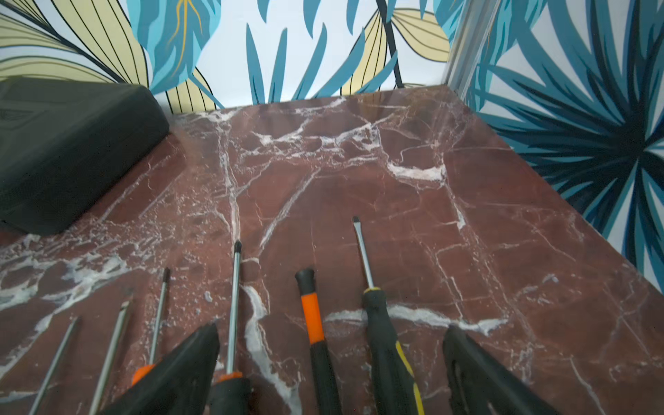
**the depth at the black case at (68,154)?**
22.6 centimeters

**I want the one farther from the camera, the point at (78,58) or the screwdrivers at (374,315).**
the point at (78,58)

**Please report how much more distance separates the camera from the point at (486,50) than from the point at (128,234).**
13.8 centimeters

**Estimate the distance that separates the screwdrivers at (374,315) and the black case at (68,154).**
31.4 centimeters

**How long would a straight line from the point at (490,146) to the point at (214,71) be?**
41.3 centimeters

**Along the viewing direction, how far away is the point at (463,242)?**
20.9 centimeters

**Is the point at (214,71) in front of the point at (142,123), as seen from the camera? Yes or no?**
no

**In this picture, how far from the camera is the point at (490,146)?**
29.2 centimeters

